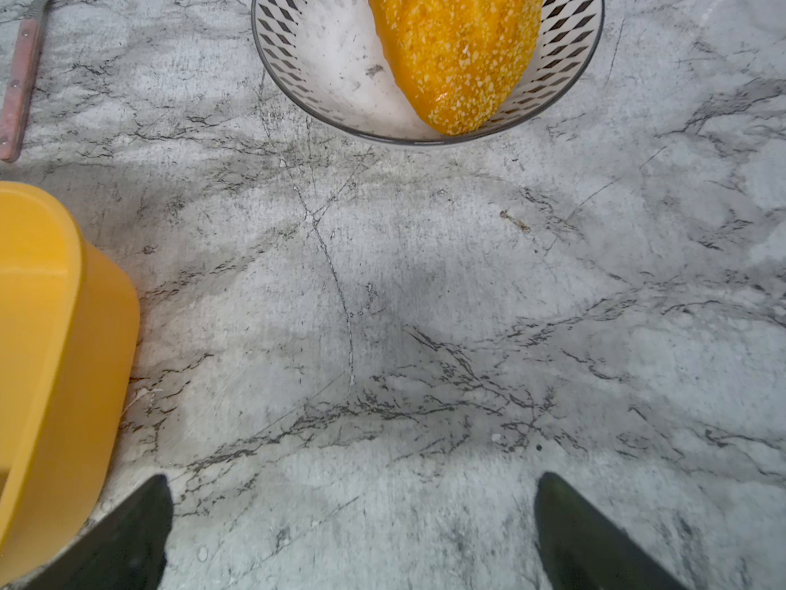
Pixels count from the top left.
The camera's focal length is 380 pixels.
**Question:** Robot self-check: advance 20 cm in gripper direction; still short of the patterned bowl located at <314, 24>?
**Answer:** yep

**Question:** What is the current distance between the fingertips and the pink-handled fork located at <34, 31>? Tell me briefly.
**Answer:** Something like 40 cm.

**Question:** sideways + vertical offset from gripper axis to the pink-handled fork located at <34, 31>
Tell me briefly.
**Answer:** The gripper should go 25 cm left and 12 cm up.

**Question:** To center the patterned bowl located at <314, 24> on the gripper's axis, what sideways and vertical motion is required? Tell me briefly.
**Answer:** I'd say 3 cm left and 12 cm up.

